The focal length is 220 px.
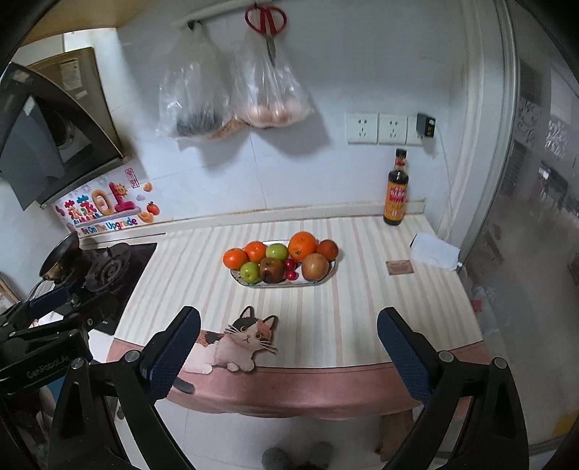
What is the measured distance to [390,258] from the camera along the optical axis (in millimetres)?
572

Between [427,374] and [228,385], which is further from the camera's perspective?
[228,385]

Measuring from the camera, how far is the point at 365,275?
0.546 m

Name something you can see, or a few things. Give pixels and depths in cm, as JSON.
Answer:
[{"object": "dark red apple", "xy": [271, 270], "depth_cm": 51.9}, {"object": "yellowish apple", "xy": [315, 266], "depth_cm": 50.0}, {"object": "sauce bottle", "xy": [397, 190], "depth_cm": 57.6}, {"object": "folded white paper", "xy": [436, 251], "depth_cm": 53.7}, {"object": "small card", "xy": [399, 268], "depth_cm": 54.5}, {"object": "oval patterned plate", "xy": [260, 284], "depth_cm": 55.2}]

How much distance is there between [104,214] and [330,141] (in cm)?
98.4

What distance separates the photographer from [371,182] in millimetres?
644

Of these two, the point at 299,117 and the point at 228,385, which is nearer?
the point at 228,385

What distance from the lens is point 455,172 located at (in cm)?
49.2

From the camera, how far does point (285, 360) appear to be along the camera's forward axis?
1.370 feet

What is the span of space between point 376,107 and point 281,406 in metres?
0.730

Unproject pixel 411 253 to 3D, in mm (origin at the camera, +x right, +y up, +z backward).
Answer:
(355, -21, -572)

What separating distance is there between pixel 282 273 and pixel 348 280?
166mm

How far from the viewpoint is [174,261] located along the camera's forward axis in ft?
2.225

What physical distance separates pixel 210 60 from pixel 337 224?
59.8 cm

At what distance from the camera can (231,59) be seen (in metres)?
0.383

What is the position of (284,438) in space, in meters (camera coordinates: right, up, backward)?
(-0.016, -0.951, -0.799)

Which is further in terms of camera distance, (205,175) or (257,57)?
(205,175)

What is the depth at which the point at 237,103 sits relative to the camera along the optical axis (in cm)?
44.0
